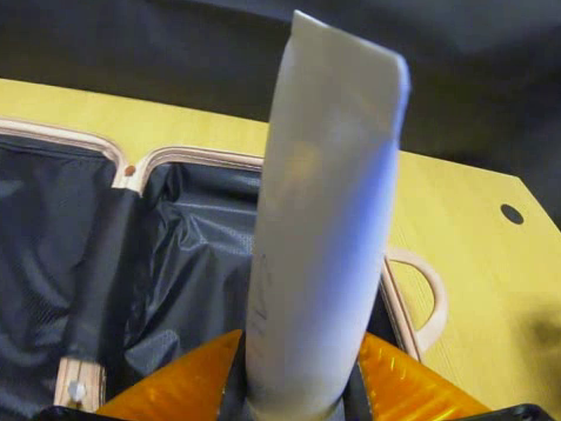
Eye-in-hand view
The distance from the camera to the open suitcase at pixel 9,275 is 206 mm.
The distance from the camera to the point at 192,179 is 356 mm.
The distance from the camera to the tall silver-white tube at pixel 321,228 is 74 mm.
